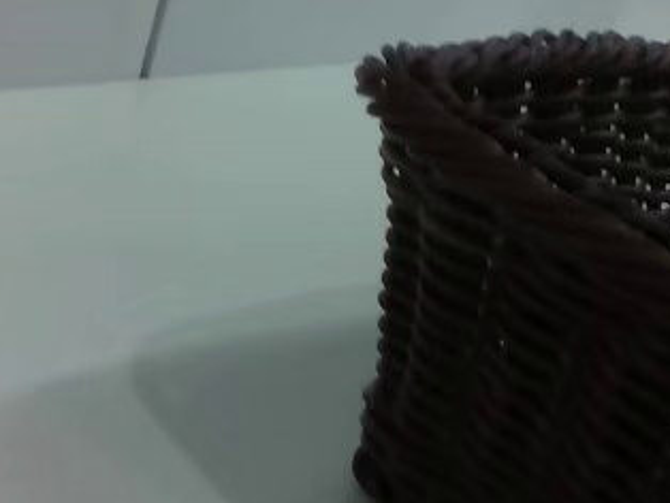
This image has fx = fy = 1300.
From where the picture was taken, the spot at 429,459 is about thirty-six centimetres away.
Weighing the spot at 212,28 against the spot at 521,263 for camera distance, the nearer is the spot at 521,263.
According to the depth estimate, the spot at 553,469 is thirty-two centimetres from the camera.
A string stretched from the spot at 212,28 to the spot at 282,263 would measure seventeen centimetres.
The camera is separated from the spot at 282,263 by fifty centimetres.
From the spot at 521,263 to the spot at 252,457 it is twelve centimetres.
